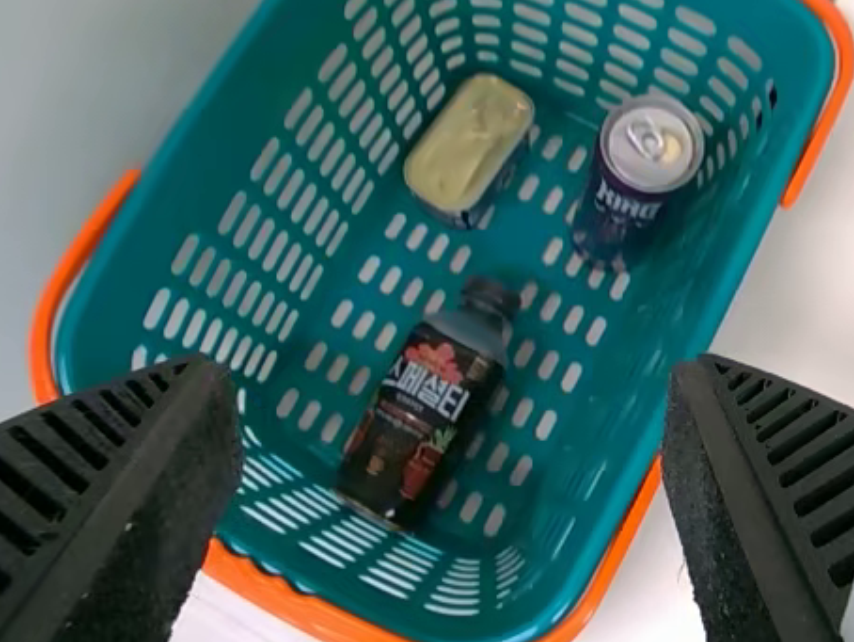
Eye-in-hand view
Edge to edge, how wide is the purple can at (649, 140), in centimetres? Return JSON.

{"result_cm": 4.5}

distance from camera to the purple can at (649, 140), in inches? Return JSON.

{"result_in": 15.2}

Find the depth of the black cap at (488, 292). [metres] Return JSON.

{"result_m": 0.468}

